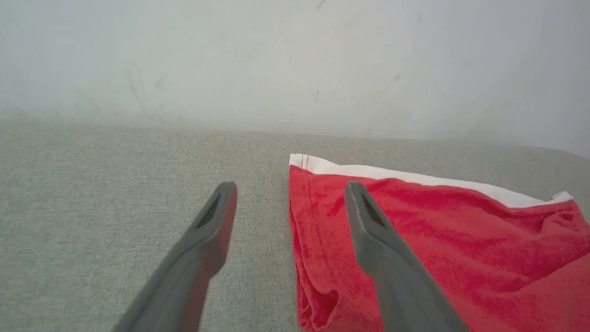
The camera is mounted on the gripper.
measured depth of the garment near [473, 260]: 20.3 cm
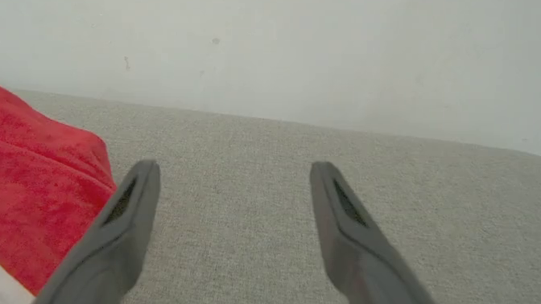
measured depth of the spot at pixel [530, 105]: 54.4 cm
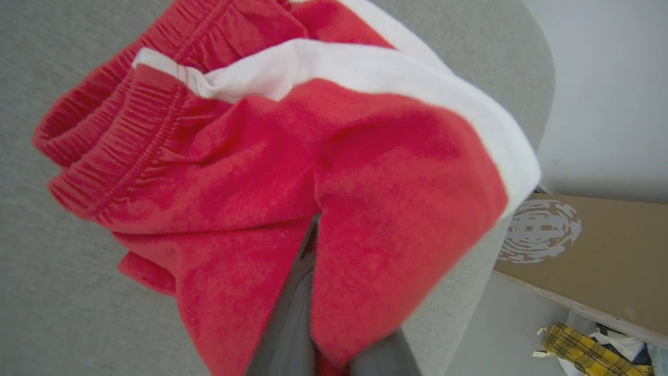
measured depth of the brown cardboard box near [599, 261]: 48.8 cm
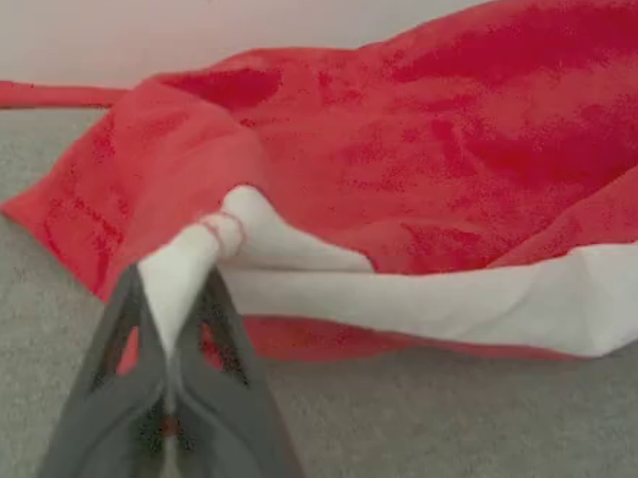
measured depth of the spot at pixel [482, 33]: 26.5 cm
